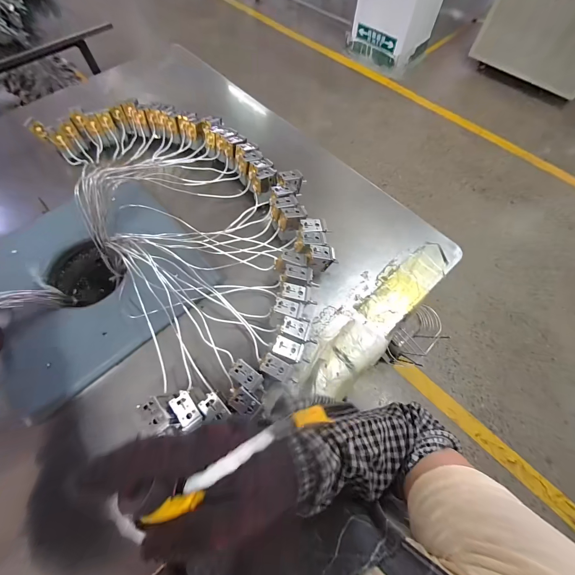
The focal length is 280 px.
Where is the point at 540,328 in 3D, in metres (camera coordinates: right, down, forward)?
(1.192, 0.195, 1.319)

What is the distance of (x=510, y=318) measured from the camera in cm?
134.1

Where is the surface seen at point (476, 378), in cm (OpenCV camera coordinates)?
(83.3, 39.9, 122.9)

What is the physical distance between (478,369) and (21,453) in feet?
4.88

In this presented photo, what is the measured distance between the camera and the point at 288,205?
1.464 feet

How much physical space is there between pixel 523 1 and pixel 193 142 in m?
2.59

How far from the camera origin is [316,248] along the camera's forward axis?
41.0 centimetres

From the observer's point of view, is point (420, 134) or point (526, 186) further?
point (420, 134)

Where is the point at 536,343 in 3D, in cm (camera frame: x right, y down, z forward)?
(115.3, 25.8, 129.7)

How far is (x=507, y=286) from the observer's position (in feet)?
4.60

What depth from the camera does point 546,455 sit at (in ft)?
3.74

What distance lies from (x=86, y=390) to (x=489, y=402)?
4.773 ft

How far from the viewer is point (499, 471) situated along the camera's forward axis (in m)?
1.09

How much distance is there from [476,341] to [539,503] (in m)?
0.61

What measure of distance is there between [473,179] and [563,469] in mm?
1528

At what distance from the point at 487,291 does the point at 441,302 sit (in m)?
0.26

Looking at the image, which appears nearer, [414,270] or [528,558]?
[528,558]

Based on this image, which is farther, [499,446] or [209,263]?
[499,446]

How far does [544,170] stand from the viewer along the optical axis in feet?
5.33

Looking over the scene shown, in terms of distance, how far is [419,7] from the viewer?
6.435ft

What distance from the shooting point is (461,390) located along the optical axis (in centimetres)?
121.8

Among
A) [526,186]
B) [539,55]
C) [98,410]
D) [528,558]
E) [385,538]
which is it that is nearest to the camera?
[528,558]

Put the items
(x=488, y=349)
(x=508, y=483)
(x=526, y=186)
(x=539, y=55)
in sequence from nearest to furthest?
(x=508, y=483) < (x=488, y=349) < (x=526, y=186) < (x=539, y=55)
